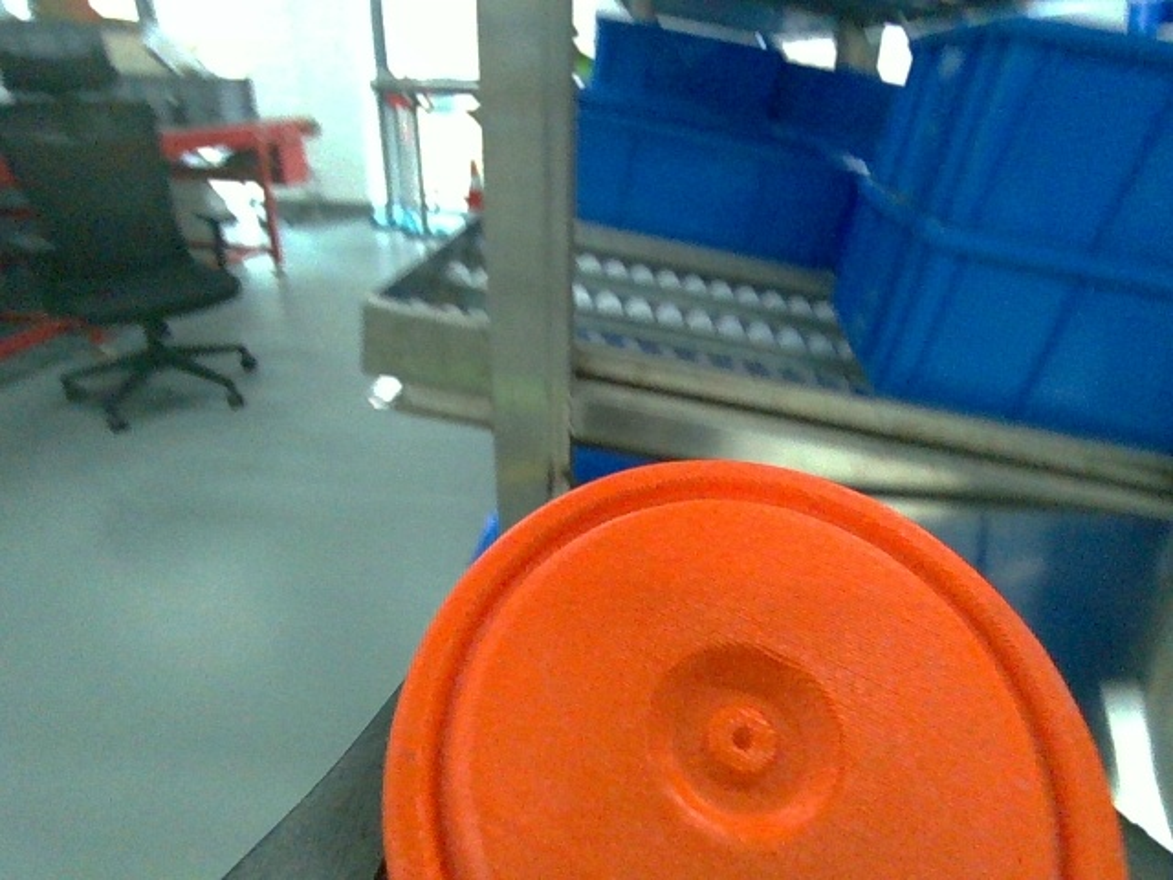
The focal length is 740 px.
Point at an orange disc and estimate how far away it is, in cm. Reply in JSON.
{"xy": [752, 697], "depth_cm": 6.9}
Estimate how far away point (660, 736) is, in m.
0.068
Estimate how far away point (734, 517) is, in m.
0.070
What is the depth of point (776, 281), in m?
1.067
